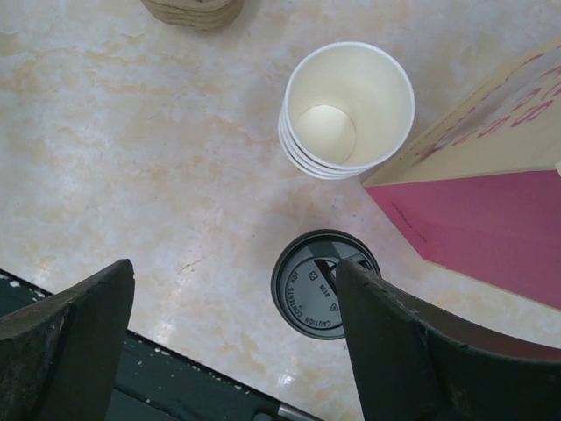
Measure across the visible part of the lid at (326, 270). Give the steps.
Physical size ≈ 8.7 cm
Edge pixels: (293, 327), (348, 234)
Size in the image = √((348 − 293)² + (327 − 234)²) = 108 px
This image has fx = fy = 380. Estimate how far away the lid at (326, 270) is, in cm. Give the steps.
Depth = focal length × physical size / size in the image = 380 × 8.7 / 108 = 30.6 cm
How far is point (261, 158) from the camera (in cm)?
42.2
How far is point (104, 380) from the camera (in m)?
0.116
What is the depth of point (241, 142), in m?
0.423
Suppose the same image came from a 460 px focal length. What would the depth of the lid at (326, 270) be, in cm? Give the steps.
Depth = focal length × physical size / size in the image = 460 × 8.7 / 108 = 37.1 cm
